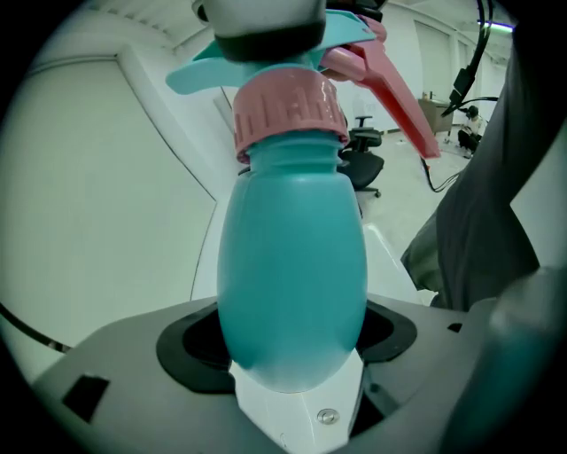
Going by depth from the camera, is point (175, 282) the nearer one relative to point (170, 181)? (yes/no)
yes
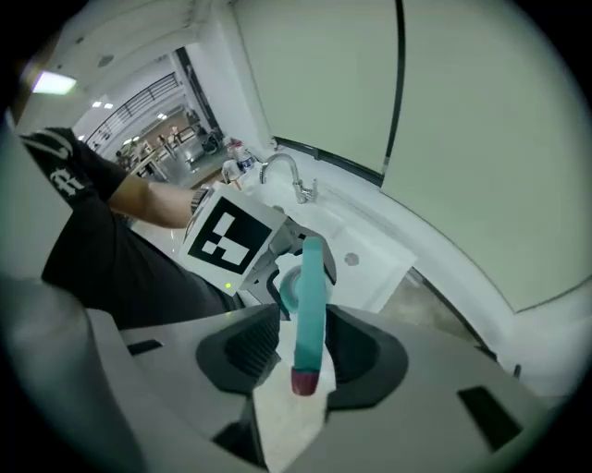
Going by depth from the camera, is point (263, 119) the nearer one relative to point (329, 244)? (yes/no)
no
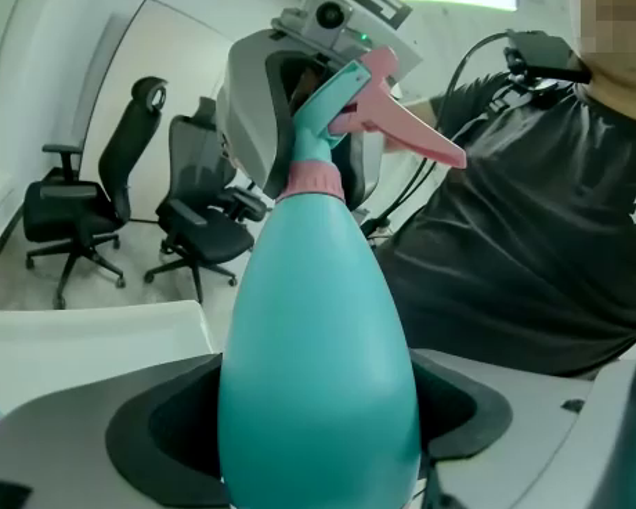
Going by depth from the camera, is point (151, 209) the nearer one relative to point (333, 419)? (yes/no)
no
